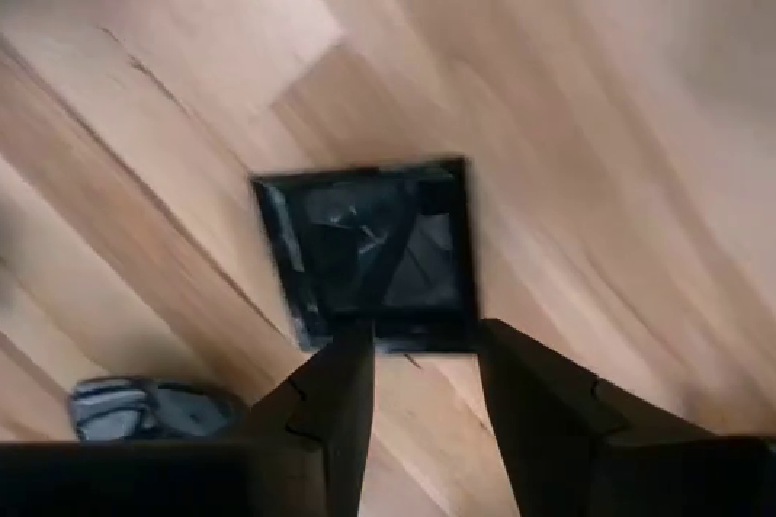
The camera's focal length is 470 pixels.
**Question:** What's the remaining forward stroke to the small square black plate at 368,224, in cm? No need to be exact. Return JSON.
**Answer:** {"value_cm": 5}

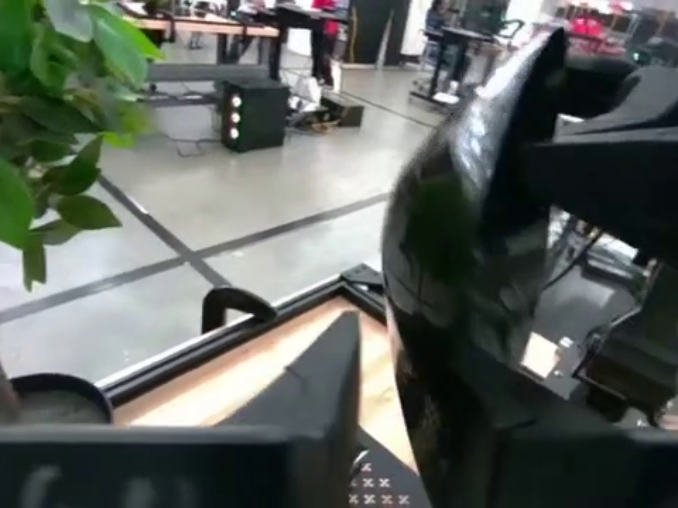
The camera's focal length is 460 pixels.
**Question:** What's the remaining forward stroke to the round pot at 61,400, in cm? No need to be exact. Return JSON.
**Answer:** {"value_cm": 21}

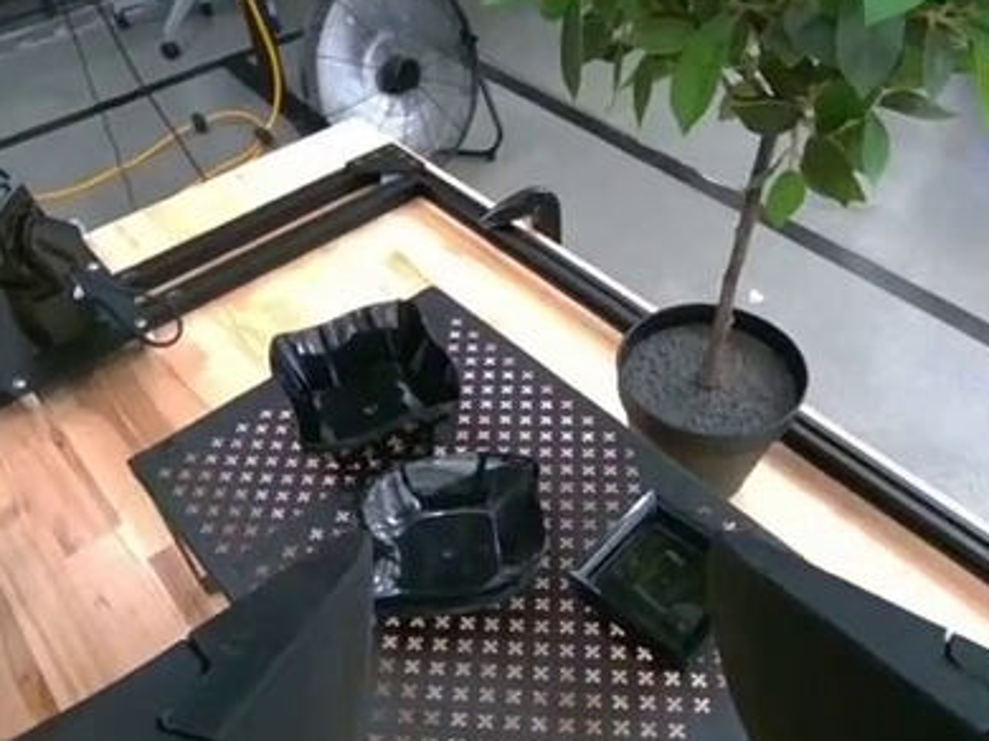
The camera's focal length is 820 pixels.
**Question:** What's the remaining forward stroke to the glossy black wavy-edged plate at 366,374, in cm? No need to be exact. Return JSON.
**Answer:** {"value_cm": 35}

